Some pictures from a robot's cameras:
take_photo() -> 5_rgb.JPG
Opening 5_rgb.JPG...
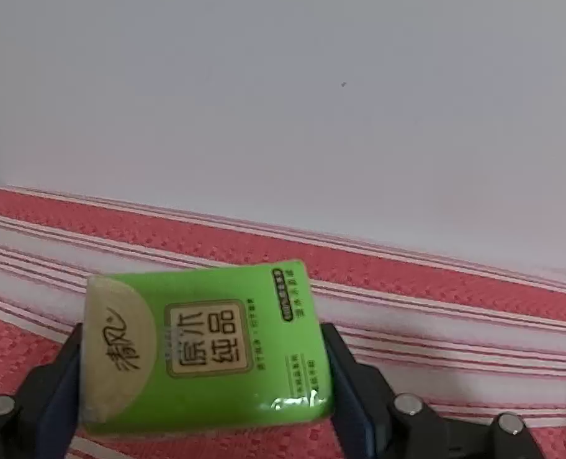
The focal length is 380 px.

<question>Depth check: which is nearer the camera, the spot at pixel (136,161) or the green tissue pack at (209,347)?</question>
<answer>The green tissue pack at (209,347) is in front.</answer>
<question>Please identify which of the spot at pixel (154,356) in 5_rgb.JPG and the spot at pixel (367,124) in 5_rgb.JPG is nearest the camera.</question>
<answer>The spot at pixel (154,356) in 5_rgb.JPG, I think.</answer>
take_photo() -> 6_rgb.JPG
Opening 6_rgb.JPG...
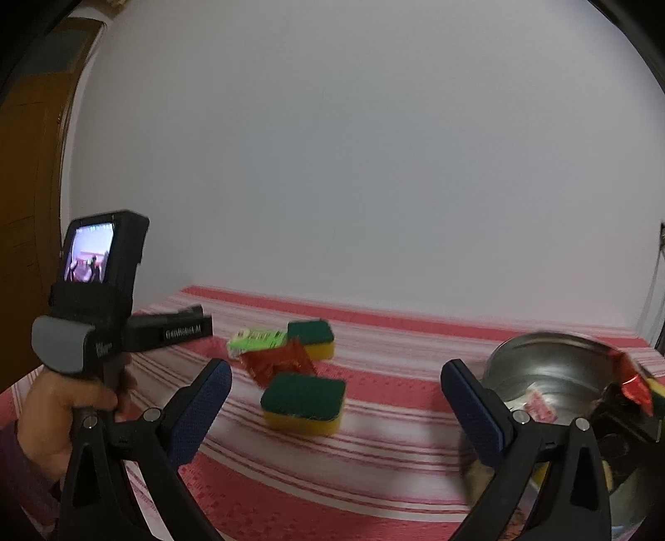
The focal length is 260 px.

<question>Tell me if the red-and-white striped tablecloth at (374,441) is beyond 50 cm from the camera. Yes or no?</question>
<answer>No.</answer>
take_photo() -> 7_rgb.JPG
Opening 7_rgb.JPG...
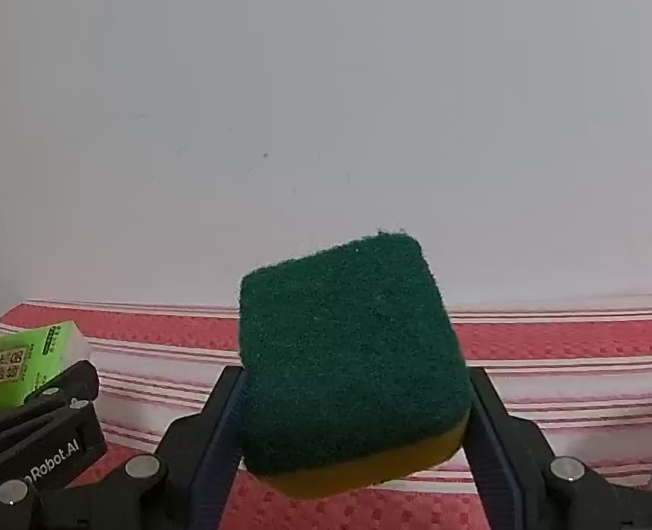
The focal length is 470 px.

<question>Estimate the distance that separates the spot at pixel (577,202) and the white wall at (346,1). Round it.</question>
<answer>About 24 cm apart.</answer>
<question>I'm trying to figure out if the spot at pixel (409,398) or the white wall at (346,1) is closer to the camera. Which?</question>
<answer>the spot at pixel (409,398)</answer>
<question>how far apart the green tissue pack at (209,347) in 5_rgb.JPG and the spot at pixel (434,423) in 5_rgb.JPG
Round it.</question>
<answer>roughly 6 cm</answer>
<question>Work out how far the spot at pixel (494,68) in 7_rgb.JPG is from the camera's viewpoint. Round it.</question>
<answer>Somewhere near 30 cm.</answer>
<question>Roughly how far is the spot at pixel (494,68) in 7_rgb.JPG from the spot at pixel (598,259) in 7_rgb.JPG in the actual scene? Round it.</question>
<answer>About 18 cm apart.</answer>
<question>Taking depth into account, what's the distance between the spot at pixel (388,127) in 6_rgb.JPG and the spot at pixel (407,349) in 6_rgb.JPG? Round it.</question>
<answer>Roughly 39 cm.</answer>
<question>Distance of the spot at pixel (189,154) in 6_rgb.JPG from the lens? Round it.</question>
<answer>The camera is 55 cm from the spot at pixel (189,154) in 6_rgb.JPG.</answer>
